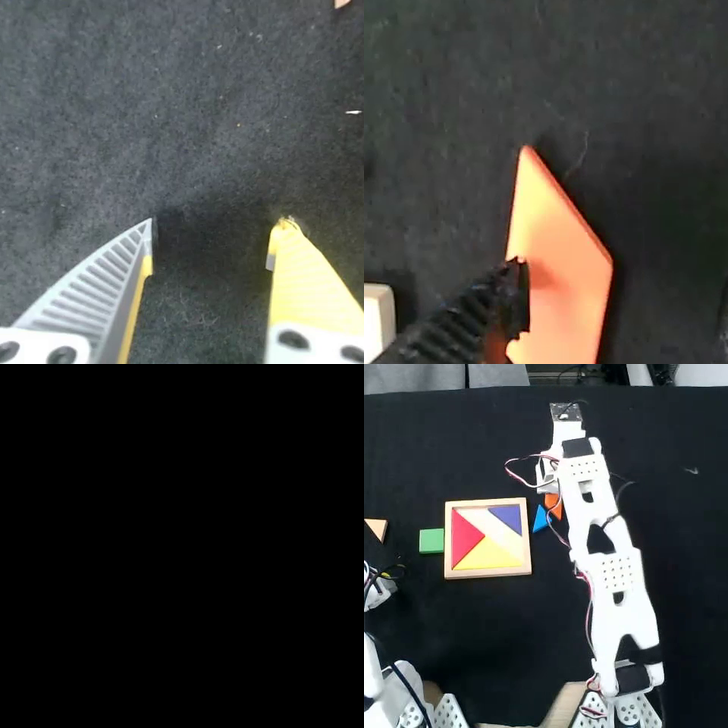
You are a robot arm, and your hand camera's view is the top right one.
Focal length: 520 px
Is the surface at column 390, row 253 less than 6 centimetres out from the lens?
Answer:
nope
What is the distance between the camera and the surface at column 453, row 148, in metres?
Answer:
0.128 metres, roughly.
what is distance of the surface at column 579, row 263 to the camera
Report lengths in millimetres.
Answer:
Roughly 121 millimetres.
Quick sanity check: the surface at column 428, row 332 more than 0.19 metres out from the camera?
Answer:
nope
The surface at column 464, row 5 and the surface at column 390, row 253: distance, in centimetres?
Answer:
I'd say 6.4 centimetres.
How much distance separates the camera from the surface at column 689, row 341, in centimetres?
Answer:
13.0 centimetres or so.
